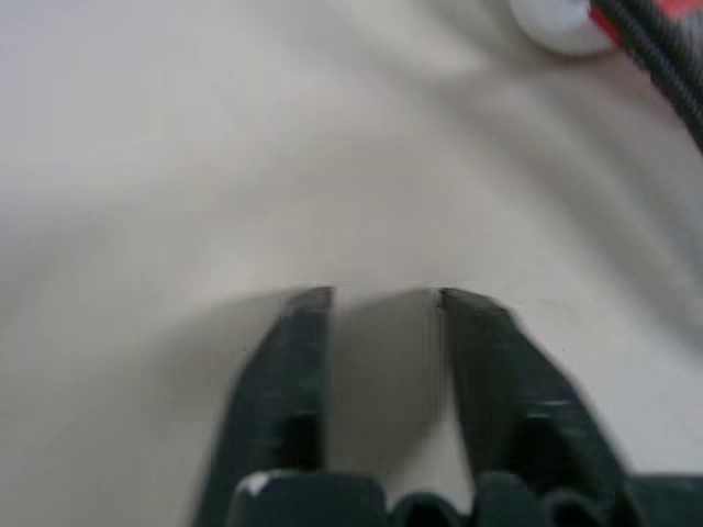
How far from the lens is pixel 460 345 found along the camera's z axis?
98 mm

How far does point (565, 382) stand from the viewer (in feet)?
0.232

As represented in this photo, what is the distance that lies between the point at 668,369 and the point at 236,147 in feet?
0.417

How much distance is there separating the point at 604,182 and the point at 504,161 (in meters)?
0.028

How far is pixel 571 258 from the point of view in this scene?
11.4 centimetres

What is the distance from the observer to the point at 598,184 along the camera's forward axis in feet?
0.393

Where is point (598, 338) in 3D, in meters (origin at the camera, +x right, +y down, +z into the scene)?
(0.062, 0.019, 0.108)

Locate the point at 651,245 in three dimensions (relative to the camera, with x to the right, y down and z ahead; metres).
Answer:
(0.080, -0.005, 0.115)

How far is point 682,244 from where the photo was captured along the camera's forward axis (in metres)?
0.114

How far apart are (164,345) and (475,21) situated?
0.132m

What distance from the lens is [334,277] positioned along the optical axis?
11.0cm

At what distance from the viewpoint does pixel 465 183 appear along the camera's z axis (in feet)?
0.395

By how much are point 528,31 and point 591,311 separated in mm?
84

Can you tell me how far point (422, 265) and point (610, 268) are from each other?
5.0 cm

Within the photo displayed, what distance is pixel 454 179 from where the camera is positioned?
0.121 metres

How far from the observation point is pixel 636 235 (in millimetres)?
116

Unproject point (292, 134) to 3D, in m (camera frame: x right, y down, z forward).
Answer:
(-0.017, -0.037, 0.124)

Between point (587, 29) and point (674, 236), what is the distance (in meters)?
0.061
